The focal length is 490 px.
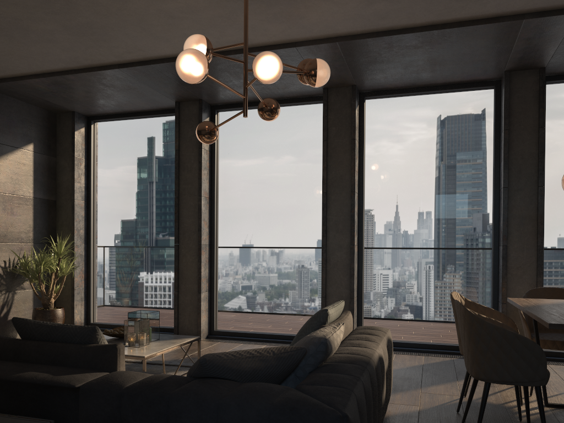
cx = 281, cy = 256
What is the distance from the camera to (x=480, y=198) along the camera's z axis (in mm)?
5378

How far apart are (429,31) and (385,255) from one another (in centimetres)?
246

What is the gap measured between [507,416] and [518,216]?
2427 mm

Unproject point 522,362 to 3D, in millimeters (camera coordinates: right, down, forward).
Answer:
(1330, 587, 2691)

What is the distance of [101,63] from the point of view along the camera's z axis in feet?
16.5

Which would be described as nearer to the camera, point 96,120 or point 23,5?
point 23,5

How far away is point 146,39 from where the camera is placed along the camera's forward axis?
4459mm

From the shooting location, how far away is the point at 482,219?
5.37 m

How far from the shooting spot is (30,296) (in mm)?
6327

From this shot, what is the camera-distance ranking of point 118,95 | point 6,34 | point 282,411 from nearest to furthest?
point 282,411
point 6,34
point 118,95

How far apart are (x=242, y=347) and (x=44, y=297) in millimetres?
2576

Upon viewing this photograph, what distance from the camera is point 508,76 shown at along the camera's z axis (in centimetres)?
501

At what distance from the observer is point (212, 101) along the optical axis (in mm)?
6134

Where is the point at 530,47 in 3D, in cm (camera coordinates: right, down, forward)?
(226, -191, 444)

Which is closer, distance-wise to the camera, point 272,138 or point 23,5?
point 23,5

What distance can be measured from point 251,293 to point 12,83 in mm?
3682

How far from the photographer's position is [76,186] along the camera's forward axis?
6652 millimetres

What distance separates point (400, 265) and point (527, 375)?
118 inches

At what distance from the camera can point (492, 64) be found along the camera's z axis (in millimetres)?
4846

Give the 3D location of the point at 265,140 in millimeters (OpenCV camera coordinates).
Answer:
(-211, -1458, 6118)

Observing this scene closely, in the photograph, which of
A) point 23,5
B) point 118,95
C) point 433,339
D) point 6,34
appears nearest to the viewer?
point 23,5

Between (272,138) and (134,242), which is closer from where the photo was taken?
(272,138)

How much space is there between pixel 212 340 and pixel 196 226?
1443mm
